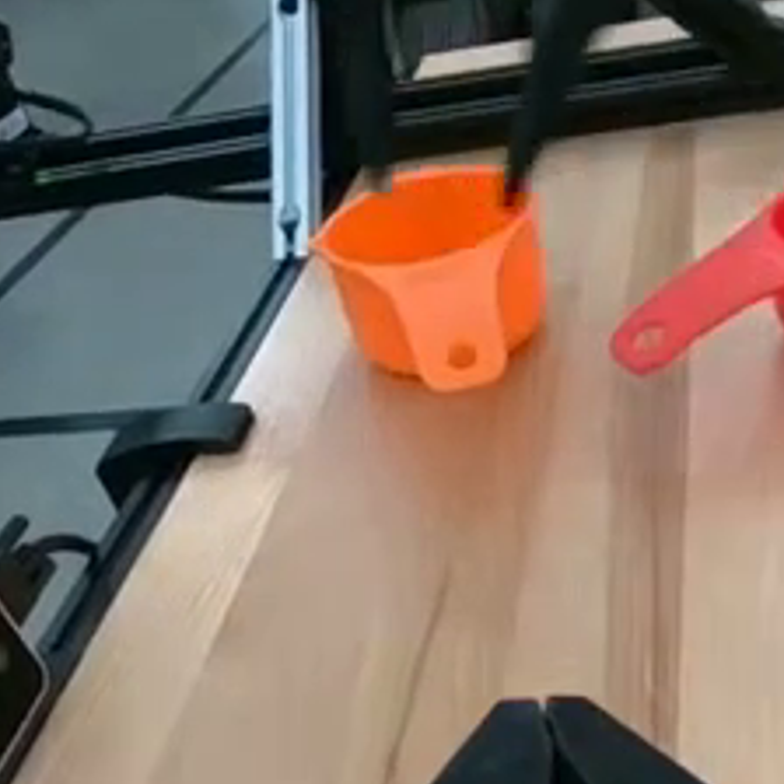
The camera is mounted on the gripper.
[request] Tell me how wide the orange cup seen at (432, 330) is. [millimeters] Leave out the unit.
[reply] 73
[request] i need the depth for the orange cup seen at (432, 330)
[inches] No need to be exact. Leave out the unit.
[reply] 16
